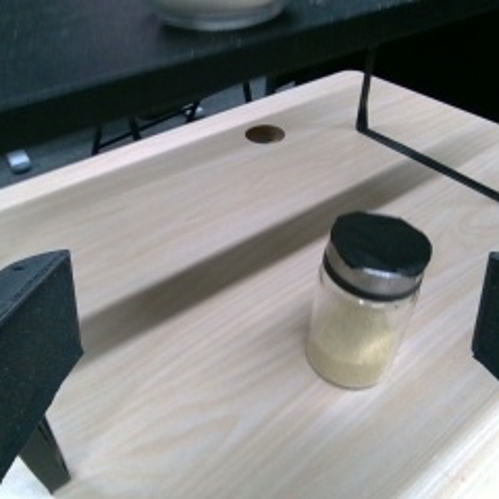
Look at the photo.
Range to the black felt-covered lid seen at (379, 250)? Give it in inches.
The camera is 9.5 inches from the black felt-covered lid seen at (379, 250).
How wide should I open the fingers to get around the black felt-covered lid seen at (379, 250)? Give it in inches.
2.0 inches
